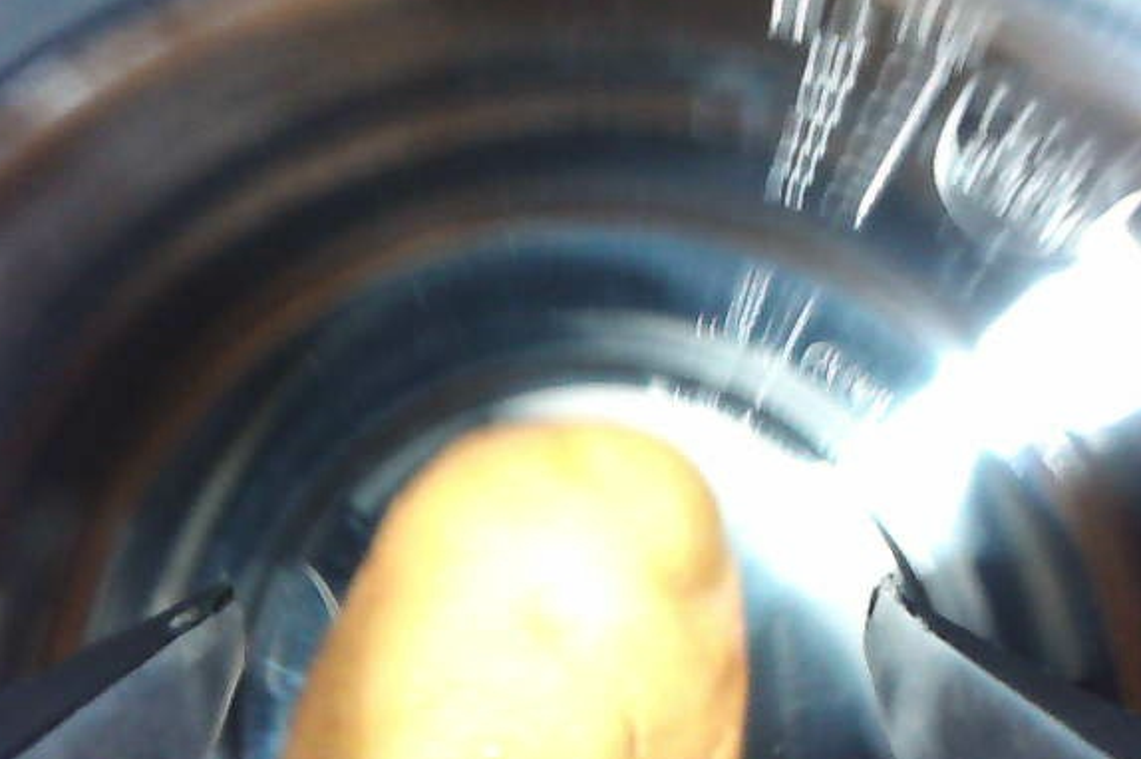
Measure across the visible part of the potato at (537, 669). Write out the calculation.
Actual span: about 5.6 cm
Edge pixels: (313, 669), (746, 669)
Apparent span = 746 - 313 = 433 px
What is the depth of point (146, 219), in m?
0.13
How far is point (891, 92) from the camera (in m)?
0.12
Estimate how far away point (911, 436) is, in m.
0.17
